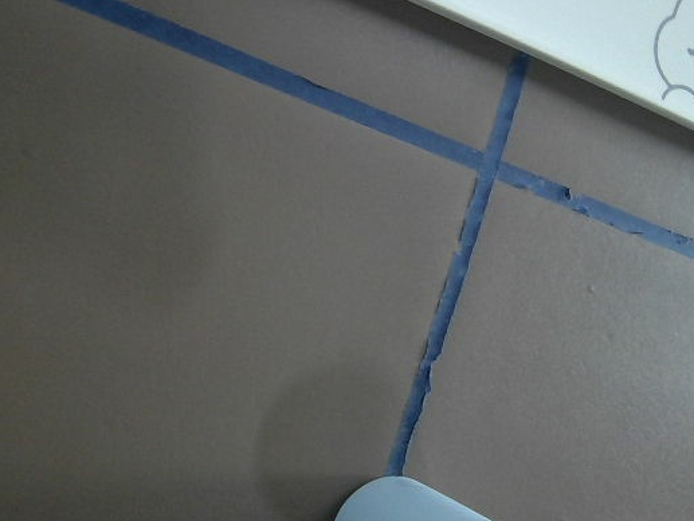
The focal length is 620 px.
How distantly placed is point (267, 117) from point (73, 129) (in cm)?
8.0

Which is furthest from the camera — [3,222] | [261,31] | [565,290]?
[565,290]

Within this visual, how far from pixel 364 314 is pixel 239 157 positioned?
0.092 meters

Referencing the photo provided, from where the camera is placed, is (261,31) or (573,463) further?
(573,463)

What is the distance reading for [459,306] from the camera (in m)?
0.310

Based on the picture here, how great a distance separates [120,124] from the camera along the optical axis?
0.256 meters

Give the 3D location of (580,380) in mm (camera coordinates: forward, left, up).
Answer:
(336, -125, -64)

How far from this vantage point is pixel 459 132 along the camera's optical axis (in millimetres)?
306

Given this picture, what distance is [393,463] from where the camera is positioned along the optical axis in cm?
30.2

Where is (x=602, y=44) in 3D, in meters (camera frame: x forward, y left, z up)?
(0.329, -0.134, 0.113)

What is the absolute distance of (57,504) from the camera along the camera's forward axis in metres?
0.254

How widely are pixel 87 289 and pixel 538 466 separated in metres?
0.240

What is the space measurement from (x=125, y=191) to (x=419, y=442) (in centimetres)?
18.0

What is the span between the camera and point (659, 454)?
356 millimetres

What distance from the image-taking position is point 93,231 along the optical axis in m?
0.254

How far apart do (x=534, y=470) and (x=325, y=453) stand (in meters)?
0.117

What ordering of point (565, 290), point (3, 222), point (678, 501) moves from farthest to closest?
point (678, 501) > point (565, 290) > point (3, 222)

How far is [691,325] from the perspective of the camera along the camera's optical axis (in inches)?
14.16

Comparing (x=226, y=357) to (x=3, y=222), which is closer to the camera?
(x=3, y=222)

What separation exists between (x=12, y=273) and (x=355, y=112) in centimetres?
16.1

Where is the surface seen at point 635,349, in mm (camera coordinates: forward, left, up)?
(347, -159, -49)

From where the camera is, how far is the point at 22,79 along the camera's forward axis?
0.798 feet

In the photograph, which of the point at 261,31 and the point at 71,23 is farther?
the point at 261,31
